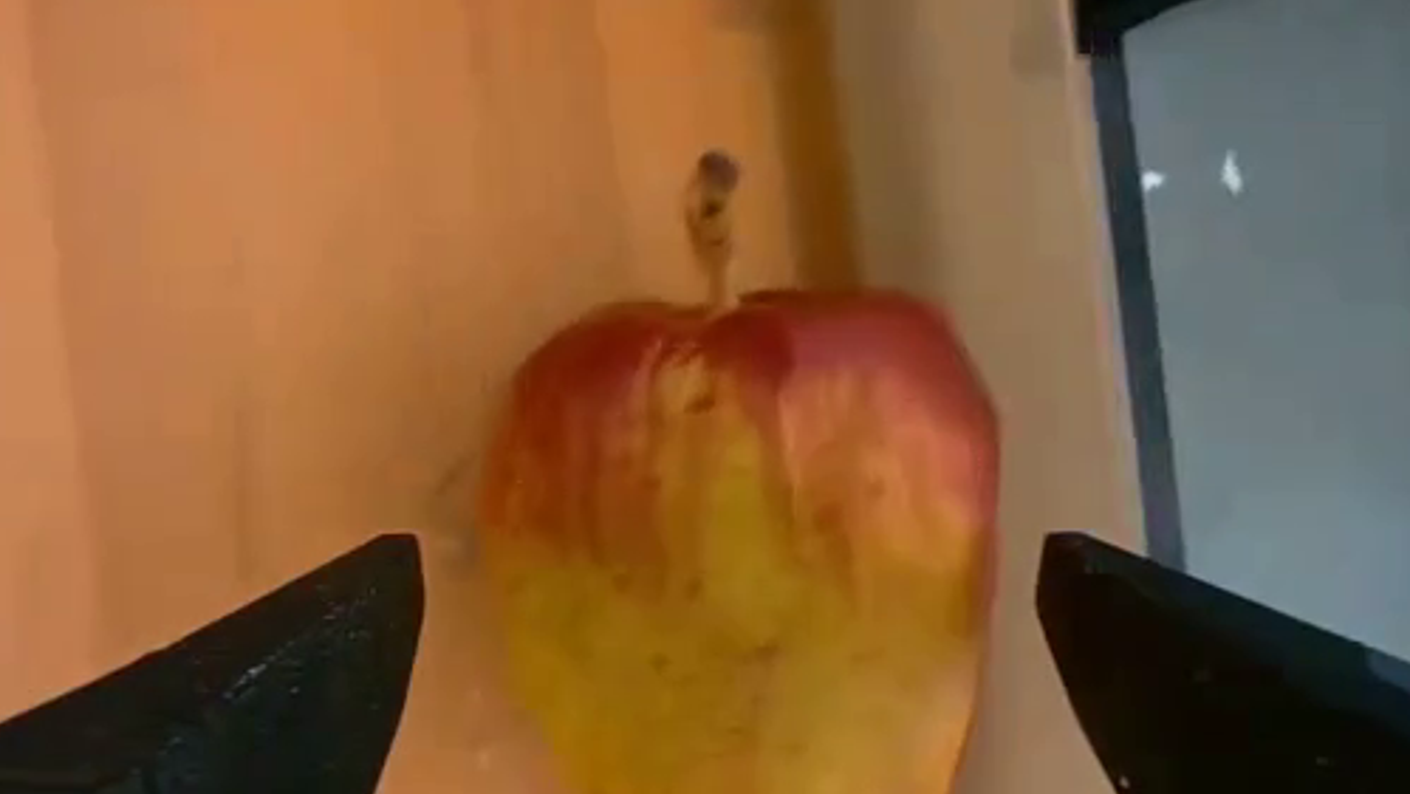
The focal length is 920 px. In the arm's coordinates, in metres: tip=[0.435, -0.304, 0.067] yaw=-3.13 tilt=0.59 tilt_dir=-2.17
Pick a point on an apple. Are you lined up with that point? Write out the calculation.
Apple: pixel (747, 589)
Going straight down, the gripper lands at: (741, 565)
Error right in the image ≈ -0.002 m
Error up in the image ≈ -0.003 m
Image right, in the arm's axes = (cos(yaw), sin(yaw)) = (cos(-3.13), sin(-3.13)) = (-1.000, -0.012)
Image up, in the arm's axes = (-sin(yaw), cos(yaw)) = (0.012, -1.000)
Move = error right * image right + error up * image up = -0.002 * (-1.000, -0.012) + (-0.003) * (0.012, -1.000) = (0.002, 0.003) m
New position = tip + move = (0.435, -0.304) + (0.002, 0.003) = (0.437, -0.301) m
Distance to move = sqrt(0.002^2 + 0.003^2) = 0.004 m
Lined up (within 0.02 m)? 0.004 < 0.02, so yes
